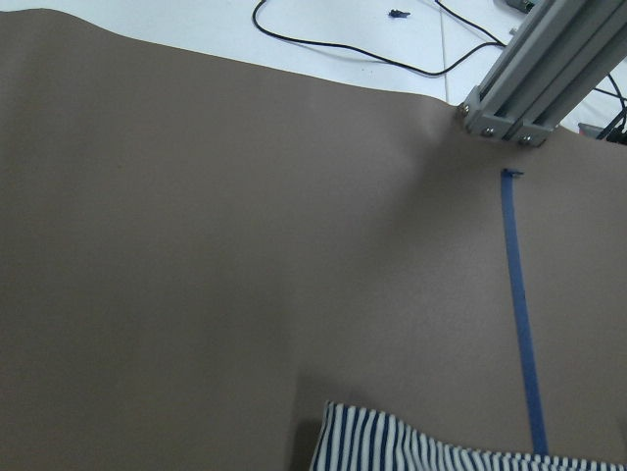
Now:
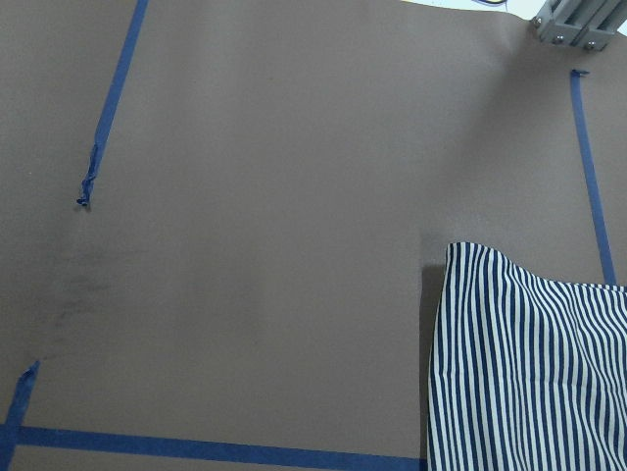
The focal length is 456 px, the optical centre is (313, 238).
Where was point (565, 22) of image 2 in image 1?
[496, 113]
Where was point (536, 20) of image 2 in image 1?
[463, 107]
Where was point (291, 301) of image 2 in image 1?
out of view
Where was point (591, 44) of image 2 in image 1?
[526, 139]
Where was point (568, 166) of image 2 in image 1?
[493, 292]
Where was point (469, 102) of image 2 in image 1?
[376, 205]
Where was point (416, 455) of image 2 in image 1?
out of view
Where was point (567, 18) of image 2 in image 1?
[498, 108]
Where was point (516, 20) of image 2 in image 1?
[441, 105]
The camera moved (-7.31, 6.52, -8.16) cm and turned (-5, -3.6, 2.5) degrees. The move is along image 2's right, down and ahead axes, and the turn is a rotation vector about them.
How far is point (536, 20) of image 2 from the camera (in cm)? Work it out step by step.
In image 1: (463, 107)
Lens distortion: small
Corrected for the turn = (463, 107) rotated by (5, 3.6, -2.5) degrees = (494, 52)
Parallax in x = 494 - 536 = -42 px
Pixels from centre = 494 - 313 = 181 px
Depth = (focal length · move right - pixels from centre · move ahead) / parallax = (456 · (-7.31) - 181 · (-8.16)) / (-42) = (-3333.36 - (-1476.96)) / (-42) = -1856.4 / (-42) = 44.2 cm
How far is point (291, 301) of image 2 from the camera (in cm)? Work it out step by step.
In image 1: out of view, so can't triangulate
Estimated depth ≈ 31.4 cm
